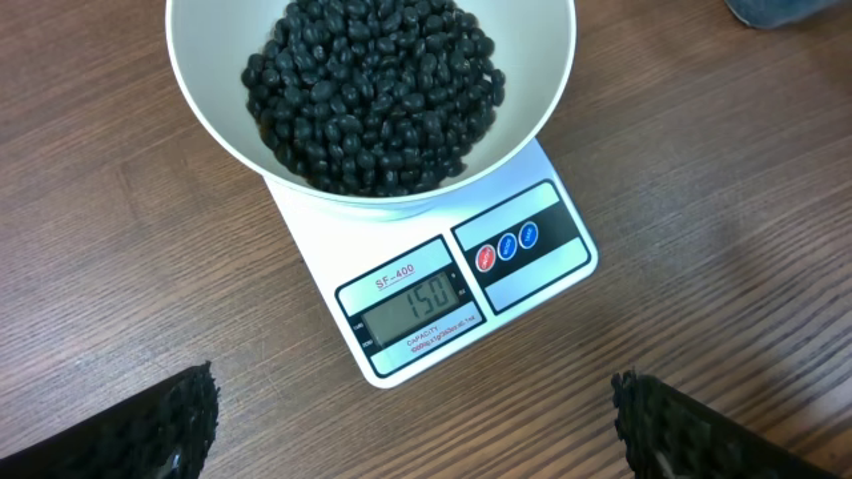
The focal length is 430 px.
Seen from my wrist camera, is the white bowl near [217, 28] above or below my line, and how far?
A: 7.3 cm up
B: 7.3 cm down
A
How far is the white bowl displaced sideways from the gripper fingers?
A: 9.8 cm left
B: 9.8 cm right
A
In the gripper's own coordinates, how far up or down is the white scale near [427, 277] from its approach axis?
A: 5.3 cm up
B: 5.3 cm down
B
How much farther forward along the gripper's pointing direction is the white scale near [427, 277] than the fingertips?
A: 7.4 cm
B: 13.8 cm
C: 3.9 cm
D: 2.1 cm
B
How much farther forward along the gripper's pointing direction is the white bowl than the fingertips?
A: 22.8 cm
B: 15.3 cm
B
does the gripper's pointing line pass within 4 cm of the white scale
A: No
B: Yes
A
